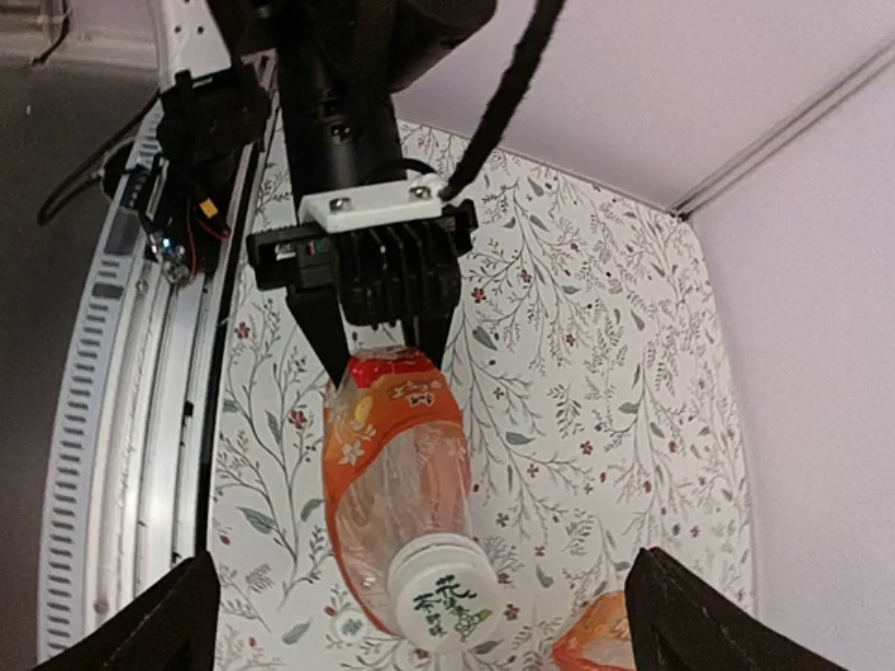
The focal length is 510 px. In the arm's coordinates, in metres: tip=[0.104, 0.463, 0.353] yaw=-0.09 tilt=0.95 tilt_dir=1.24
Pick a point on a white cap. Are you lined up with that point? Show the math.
White cap: pixel (441, 582)
Spot straight below the gripper: (387, 583)
Offset right in the image ~ 0.012 m
Offset up in the image ~ -0.001 m
Image right, in the arm's axes = (cos(yaw), sin(yaw)) = (cos(-0.09), sin(-0.09)) = (0.996, -0.090)
Image up, in the arm's axes = (-sin(yaw), cos(yaw)) = (0.090, 0.996)
Move = offset right * image right + offset up * image up = 0.012 * (0.996, -0.090) + (-0.001) * (0.090, 0.996) = (0.012, -0.002) m
New position = tip + move = (0.104, 0.463) + (0.012, -0.002) = (0.116, 0.461) m
Distance to move = sqrt(0.012**2 + (-0.002)**2) = 0.012 m
Lined up (within 0.02 m)? 0.012 < 0.02, so yes
